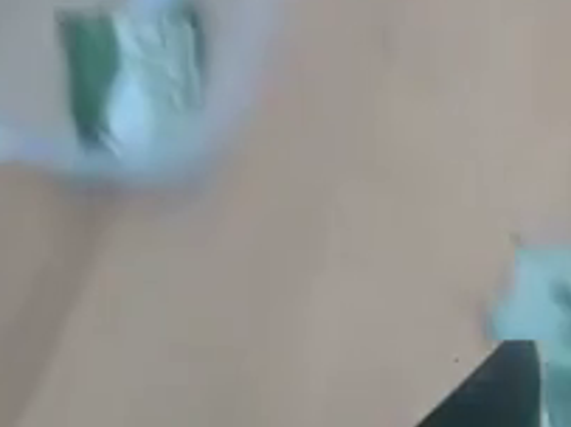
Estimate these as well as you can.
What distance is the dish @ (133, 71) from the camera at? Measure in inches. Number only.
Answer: 10.7
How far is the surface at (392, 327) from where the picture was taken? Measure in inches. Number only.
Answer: 9.9
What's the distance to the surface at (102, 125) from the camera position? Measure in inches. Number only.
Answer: 10.6
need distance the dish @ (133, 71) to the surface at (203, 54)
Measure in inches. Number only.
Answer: 0.8
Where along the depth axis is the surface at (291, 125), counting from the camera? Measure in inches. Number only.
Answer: 10.5
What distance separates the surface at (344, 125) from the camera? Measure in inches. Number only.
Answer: 10.5
